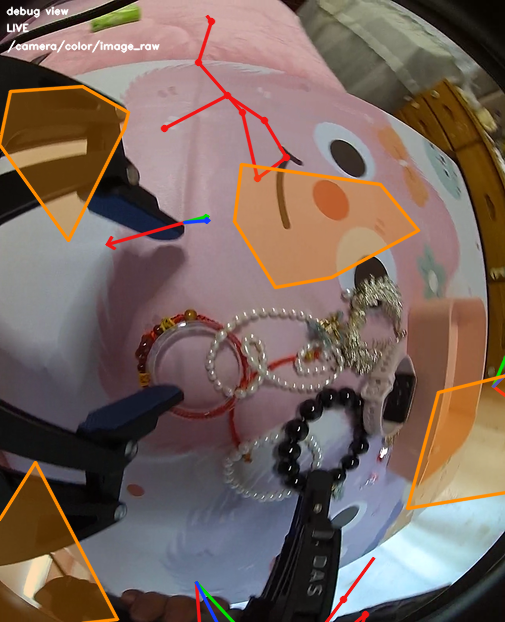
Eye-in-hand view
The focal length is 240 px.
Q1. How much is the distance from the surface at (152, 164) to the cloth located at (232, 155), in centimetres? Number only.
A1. 5.4

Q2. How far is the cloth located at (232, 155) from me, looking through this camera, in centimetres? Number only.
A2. 14.0

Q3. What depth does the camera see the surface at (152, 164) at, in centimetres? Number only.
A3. 12.7

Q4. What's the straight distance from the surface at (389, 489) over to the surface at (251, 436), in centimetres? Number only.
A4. 22.3

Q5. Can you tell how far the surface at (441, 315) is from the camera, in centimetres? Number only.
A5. 14.2

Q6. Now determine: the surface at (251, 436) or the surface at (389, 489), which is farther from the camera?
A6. surface at (389, 489)

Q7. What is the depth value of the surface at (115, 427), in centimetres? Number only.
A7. 6.6

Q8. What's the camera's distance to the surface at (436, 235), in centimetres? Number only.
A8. 20.0

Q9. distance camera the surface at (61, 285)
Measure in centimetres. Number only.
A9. 11.3

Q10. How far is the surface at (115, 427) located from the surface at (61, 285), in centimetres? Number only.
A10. 9.7

